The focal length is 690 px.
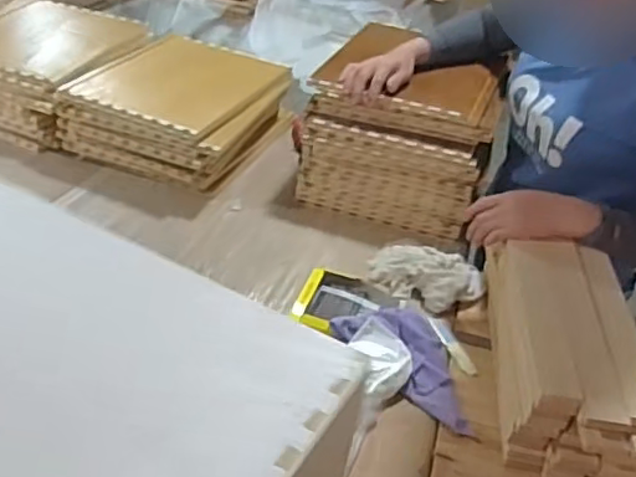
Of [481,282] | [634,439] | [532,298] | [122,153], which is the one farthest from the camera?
[122,153]

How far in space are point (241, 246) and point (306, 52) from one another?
93.1cm

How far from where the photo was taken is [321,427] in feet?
1.236

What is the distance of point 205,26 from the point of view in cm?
192.8

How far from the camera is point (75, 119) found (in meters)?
1.153

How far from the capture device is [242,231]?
1083mm

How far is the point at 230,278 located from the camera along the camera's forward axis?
39.51 inches

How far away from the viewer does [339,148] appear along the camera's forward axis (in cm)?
110.1

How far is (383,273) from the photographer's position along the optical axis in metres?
1.017

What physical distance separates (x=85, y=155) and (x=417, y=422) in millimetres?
740

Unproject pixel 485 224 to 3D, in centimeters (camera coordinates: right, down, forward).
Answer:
(21.8, -1.8, 92.1)

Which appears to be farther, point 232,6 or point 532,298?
point 232,6

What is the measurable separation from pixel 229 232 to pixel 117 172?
10.24 inches

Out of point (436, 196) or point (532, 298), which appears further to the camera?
point (436, 196)

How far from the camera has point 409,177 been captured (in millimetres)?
1083

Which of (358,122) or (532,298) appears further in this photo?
(358,122)

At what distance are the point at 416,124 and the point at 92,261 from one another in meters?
0.655

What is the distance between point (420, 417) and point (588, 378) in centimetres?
20.5

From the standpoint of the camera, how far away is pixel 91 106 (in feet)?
3.709

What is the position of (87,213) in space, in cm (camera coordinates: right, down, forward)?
(-36.0, -4.0, 106.5)

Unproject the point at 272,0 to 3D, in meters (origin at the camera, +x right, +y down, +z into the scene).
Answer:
(-0.127, -0.661, 1.936)

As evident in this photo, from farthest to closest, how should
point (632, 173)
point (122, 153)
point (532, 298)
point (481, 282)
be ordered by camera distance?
point (122, 153) > point (481, 282) > point (632, 173) > point (532, 298)

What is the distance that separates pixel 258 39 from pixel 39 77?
85.3cm
